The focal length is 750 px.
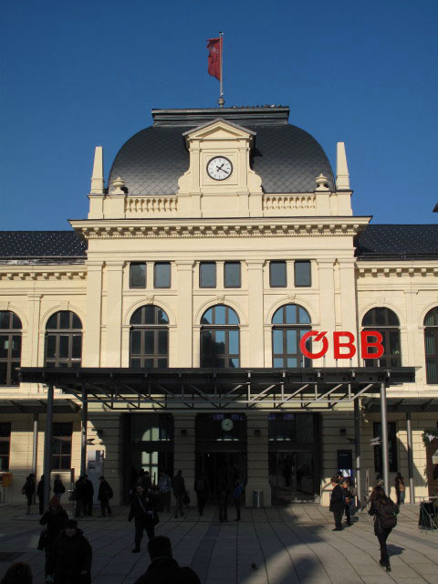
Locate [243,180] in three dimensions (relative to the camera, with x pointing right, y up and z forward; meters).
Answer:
(1.18, 5.46, 36.59)

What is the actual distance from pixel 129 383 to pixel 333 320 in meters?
11.2

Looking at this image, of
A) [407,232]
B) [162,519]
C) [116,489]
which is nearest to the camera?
[162,519]

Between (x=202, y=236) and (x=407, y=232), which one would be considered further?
(x=407, y=232)

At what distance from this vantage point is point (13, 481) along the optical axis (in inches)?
1401

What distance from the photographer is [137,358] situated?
3538 cm

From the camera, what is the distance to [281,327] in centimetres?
3541

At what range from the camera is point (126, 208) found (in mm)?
36562

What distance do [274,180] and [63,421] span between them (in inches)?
621

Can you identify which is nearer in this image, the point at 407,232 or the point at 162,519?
the point at 162,519

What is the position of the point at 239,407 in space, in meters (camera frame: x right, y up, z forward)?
(0.94, -5.27, 34.19)

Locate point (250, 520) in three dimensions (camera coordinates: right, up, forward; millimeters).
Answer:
(1168, -8481, 27797)

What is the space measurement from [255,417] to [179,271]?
7.76m

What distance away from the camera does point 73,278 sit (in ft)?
125

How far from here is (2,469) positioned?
1433 inches

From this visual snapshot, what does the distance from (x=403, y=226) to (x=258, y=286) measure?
39.5ft

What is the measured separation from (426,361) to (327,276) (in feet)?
21.4

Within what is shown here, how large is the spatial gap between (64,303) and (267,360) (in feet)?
35.6

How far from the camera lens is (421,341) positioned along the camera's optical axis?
36.7 m

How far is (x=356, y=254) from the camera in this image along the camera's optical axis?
127 feet

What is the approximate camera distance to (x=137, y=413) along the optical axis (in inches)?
1352

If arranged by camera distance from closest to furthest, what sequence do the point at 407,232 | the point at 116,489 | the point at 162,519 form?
the point at 162,519 → the point at 116,489 → the point at 407,232

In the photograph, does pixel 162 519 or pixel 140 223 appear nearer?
pixel 162 519
